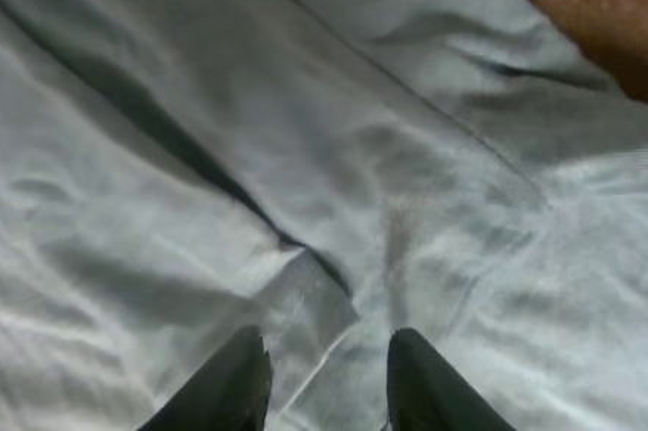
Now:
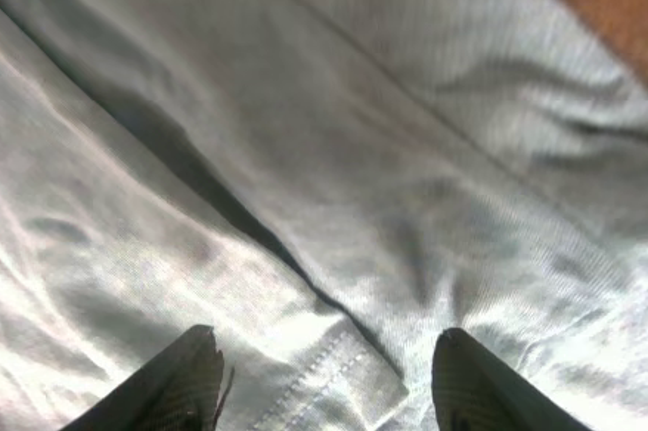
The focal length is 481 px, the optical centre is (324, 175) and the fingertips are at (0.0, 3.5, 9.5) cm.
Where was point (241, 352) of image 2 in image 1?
[215, 293]
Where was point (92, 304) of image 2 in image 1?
[77, 258]
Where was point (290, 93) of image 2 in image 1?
[244, 52]
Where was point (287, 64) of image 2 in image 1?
[239, 24]
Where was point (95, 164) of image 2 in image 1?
[71, 127]
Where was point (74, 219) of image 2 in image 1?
[55, 179]
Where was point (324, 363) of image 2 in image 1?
[286, 297]
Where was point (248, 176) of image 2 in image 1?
[212, 131]
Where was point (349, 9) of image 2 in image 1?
out of view
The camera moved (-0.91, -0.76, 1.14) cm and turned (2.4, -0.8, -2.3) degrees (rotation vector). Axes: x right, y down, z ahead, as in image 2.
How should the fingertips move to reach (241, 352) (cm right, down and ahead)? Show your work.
In image 1: (215, 293)
Lens distortion: small
Without the rotation = (215, 293) rotated by (-2.4, 0.8, 2.3) degrees = (216, 310)
Parallax in y = 310 - 352 = -42 px
Pixels from centre = 310 - 175 = 135 px
Depth = (focal length * move down - pixels from centre * move ahead) / parallax = (481 * (-0.76) - 135 * 1.14) / (-42) = (-365.56 - 153.9) / (-42) = -519.46 / (-42) = 12.4 cm
Right of the camera = (x - centre x) * depth / focal length = (241 - 324) * 12.4 / 481 = -2.1 cm
Down from the camera = (y - centre y) * depth / focal length = (352 - 175) * 12.4 / 481 = 4.6 cm
Offset = (right, down, depth) - fingertips = (-2.1, 4.6, 12.4) - (0.0, 3.5, 9.5) = (-2.1, 1.1, 2.9) cm
Between the fingers? no
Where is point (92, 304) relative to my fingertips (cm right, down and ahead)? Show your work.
In image 1: (77, 258)
Lens distortion: small
Without the rotation = (77, 258) rotated by (-2.4, 0.8, 2.3) degrees = (80, 268)
Parallax in y = 268 - 304 = -36 px
Pixels from centre = 268 - 175 = 93 px
Depth = (focal length * move down - pixels from centre * move ahead) / parallax = (481 * (-0.76) - 93 * 1.14) / (-36) = (-365.56 - 106.02) / (-36) = -471.58 / (-36) = 13.1 cm
Right of the camera = (x - centre x) * depth / focal length = (92 - 324) * 13.1 / 481 = -6.3 cm
Down from the camera = (y - centre y) * depth / focal length = (304 - 175) * 13.1 / 481 = 3.5 cm
Offset = (right, down, depth) - fingertips = (-6.3, 3.5, 13.1) - (0.0, 3.5, 9.5) = (-6.3, 0.0, 3.6) cm
Between the fingers? no
